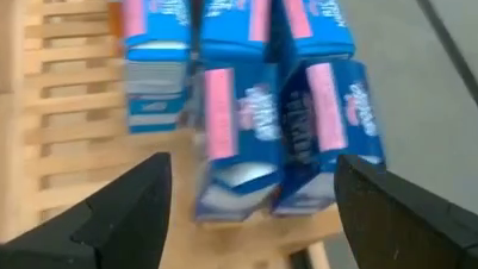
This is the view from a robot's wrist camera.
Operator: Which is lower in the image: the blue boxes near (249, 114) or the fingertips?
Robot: the fingertips
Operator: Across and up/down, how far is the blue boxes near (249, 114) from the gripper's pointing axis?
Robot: 0.006 m right, then 0.023 m down
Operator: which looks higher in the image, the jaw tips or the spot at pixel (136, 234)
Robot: the jaw tips
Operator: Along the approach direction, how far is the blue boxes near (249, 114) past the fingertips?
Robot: 0.097 m
